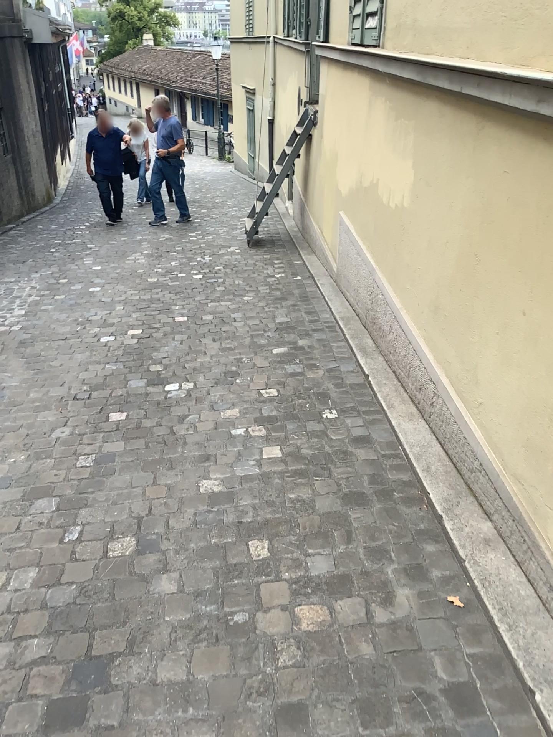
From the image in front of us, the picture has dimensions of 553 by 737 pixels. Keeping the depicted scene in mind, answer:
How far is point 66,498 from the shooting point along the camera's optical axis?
2369 millimetres

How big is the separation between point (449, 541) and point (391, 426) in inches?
32.7

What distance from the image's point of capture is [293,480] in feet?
7.92

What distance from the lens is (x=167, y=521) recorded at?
7.23 feet

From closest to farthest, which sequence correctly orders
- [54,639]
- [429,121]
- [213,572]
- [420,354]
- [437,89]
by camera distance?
1. [54,639]
2. [213,572]
3. [437,89]
4. [429,121]
5. [420,354]

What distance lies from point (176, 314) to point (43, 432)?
185 cm

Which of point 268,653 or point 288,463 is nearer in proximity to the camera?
point 268,653

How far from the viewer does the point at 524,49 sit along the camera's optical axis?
1771 millimetres

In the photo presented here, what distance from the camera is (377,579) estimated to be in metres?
1.88

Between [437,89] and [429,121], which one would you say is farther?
[429,121]

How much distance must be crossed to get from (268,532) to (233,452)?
0.59 m

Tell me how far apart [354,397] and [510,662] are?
65.5 inches

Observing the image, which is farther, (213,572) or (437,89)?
(437,89)

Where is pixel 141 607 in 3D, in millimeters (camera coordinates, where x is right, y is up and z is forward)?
(-398, -733, 1814)

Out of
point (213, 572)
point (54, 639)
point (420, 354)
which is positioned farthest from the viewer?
point (420, 354)

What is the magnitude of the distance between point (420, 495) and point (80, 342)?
2.66m

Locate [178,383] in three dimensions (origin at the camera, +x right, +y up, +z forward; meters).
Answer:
(-0.53, -0.12, 3.37)

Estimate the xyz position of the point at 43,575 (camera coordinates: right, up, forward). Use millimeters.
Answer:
(-742, -688, 1955)

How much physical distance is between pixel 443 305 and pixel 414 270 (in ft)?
1.50

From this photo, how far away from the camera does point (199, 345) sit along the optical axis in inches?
155

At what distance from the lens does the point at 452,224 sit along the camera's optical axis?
2.37m

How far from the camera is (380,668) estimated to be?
62.0 inches

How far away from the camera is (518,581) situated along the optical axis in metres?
1.75
